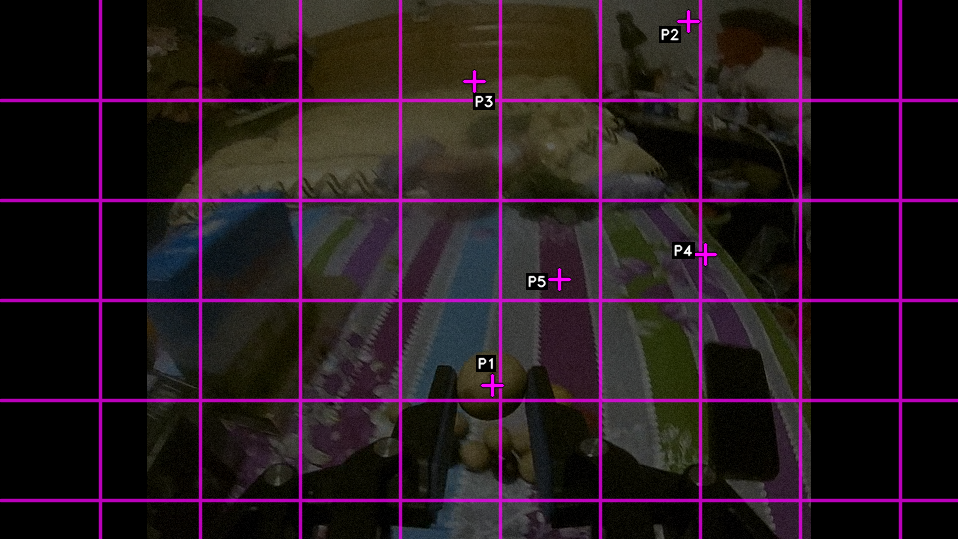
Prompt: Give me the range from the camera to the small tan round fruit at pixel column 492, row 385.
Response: Estimated at 4.3 inches.

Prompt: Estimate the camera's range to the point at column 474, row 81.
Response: It's roughly 60.9 inches from the lens.

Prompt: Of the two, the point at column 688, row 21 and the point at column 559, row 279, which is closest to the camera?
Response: Should be the point at column 559, row 279.

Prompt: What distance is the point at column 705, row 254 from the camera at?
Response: Roughly 19.1 inches from the viewpoint.

